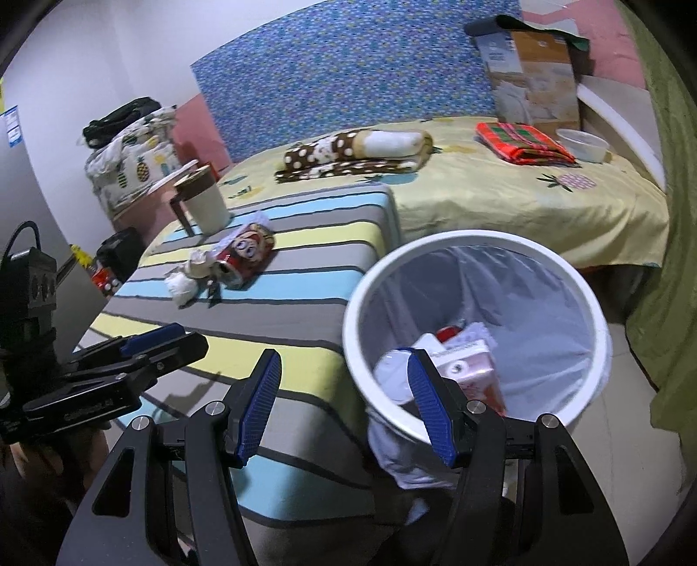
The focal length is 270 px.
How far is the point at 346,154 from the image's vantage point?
737 millimetres

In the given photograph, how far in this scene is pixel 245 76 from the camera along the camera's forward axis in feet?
3.636

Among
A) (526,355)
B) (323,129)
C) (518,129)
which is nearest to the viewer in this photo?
(526,355)

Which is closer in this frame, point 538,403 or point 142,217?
point 538,403

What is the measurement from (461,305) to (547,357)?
5.70 inches

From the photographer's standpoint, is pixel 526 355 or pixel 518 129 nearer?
pixel 526 355

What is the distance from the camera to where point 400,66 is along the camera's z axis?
0.976 m

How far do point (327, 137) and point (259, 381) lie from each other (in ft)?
2.816

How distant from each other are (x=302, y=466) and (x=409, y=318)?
213 millimetres

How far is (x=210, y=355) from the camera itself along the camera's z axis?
25.2 centimetres

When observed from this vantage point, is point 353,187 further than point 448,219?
No

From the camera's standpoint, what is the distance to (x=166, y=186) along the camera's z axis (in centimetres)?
102.7

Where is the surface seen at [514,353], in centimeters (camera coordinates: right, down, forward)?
(20.0, 7.3, 25.6)

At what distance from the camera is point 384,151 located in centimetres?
67.3

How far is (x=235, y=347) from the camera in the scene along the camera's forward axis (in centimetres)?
25.1

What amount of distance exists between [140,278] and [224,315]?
14.23 inches

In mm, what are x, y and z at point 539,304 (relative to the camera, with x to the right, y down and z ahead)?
(221, 16, 240)

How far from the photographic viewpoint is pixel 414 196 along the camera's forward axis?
0.551 meters

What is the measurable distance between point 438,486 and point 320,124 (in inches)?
61.55

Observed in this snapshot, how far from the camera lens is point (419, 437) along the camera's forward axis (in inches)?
5.54

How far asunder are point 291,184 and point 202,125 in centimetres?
115.4

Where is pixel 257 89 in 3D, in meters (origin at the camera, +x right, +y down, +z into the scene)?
(-0.475, -1.141, 1.167)

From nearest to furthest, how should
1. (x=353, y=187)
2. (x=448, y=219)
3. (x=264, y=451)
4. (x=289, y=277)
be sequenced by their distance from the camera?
(x=264, y=451) < (x=289, y=277) < (x=353, y=187) < (x=448, y=219)
